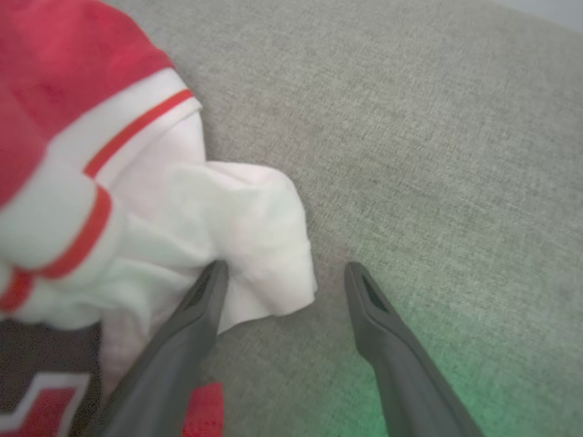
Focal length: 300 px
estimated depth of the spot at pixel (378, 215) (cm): 11
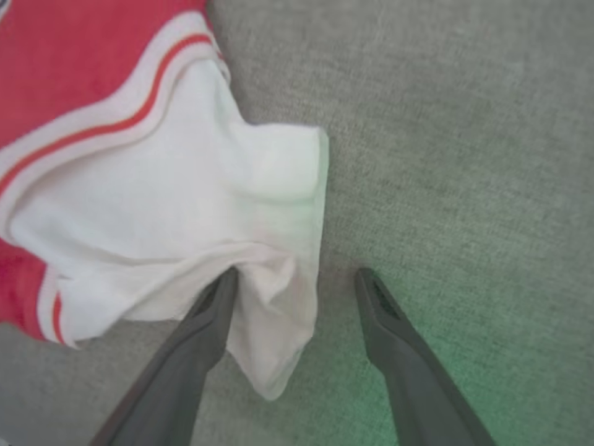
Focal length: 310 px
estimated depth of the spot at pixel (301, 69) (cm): 11
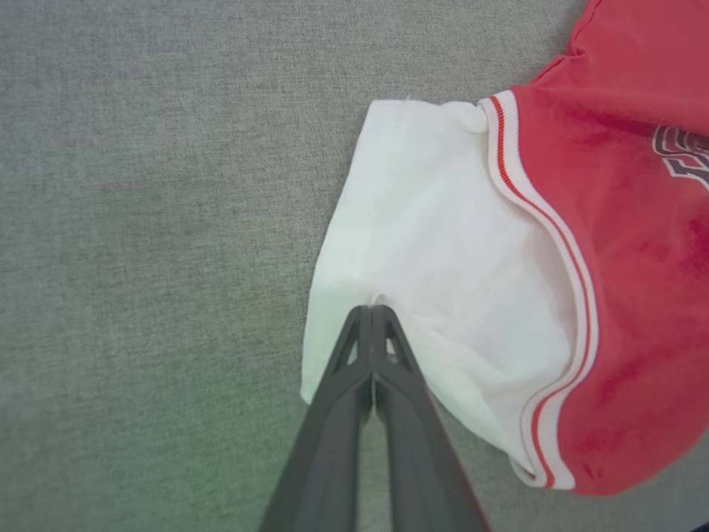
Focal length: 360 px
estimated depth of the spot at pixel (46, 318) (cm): 14
